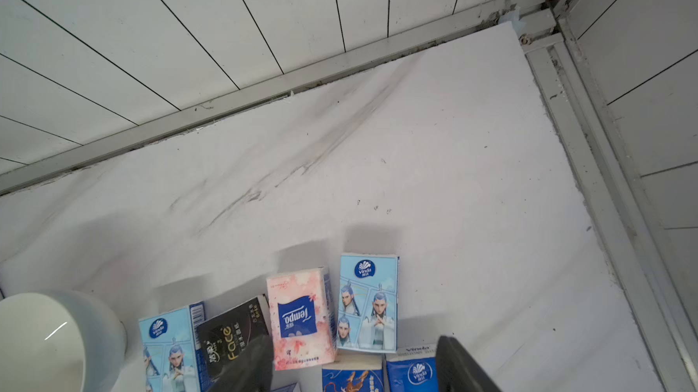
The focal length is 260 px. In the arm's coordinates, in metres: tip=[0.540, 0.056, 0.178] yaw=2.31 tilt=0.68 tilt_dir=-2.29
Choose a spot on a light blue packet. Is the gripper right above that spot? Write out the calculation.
Light blue packet: pixel (369, 305)
Where the gripper would land: (369, 301)
Gap right in the picture ≈ 0.001 m
Gap up in the picture ≈ -0.003 m
Picture right, in the arm's axes = (cos(yaw), sin(yaw)) = (cos(2.31), sin(2.31)) = (-0.674, 0.739)
Picture up, in the arm's axes = (-sin(yaw), cos(yaw)) = (-0.739, -0.674)
Move = gap right · picture right + gap up · picture up = 0.001 · (-0.674, 0.739) + (-0.003) · (-0.739, -0.674) = (0.002, 0.003) m
New position = tip + move = (0.540, 0.056) + (0.002, 0.003) = (0.542, 0.059) m
Length of the move = √(0.002² + 0.003²) = 0.004 m
Lined up (within 0.02 m)? 0.004 < 0.02, so yes
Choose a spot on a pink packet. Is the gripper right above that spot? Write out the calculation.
Pink packet: pixel (297, 316)
Where the gripper would land: (369, 301)
Gap right in the picture ≈ -0.061 m
Gap up in the picture ≈ -0.013 m
Picture right, in the arm's axes = (cos(yaw), sin(yaw)) = (cos(2.31), sin(2.31)) = (-0.674, 0.739)
Picture up, in the arm's axes = (-sin(yaw), cos(yaw)) = (-0.739, -0.674)
Move = gap right · picture right + gap up · picture up = -0.061 · (-0.674, 0.739) + (-0.013) · (-0.739, -0.674) = (0.051, -0.036) m
New position = tip + move = (0.540, 0.056) + (0.051, -0.036) = (0.591, 0.020) m
Length of the move = √(0.051² + (-0.036)²) = 0.062 m
Lined up (within 0.02 m)? 0.062 ≥ 0.02, so no
